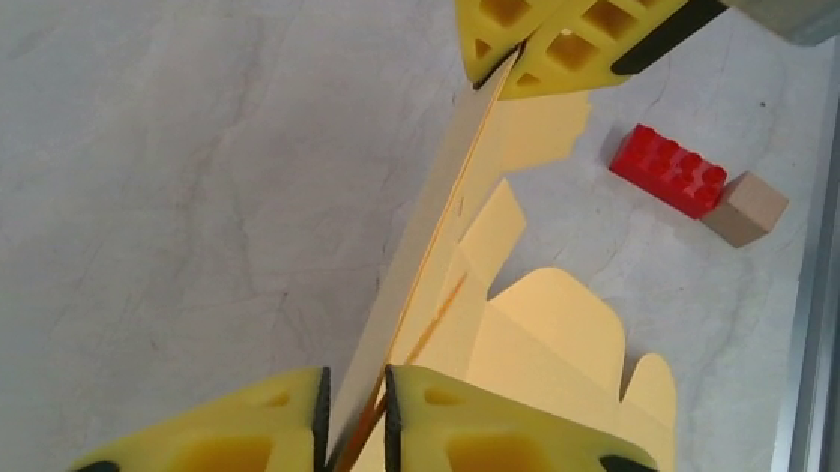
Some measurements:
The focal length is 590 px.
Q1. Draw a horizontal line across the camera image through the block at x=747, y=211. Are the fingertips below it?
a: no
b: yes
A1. b

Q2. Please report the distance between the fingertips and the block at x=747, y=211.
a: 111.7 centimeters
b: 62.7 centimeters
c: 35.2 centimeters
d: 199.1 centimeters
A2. c

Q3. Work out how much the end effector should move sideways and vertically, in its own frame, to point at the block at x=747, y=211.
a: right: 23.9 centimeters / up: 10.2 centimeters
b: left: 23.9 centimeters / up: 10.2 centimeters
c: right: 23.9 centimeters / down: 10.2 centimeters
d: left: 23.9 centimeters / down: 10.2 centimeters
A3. c

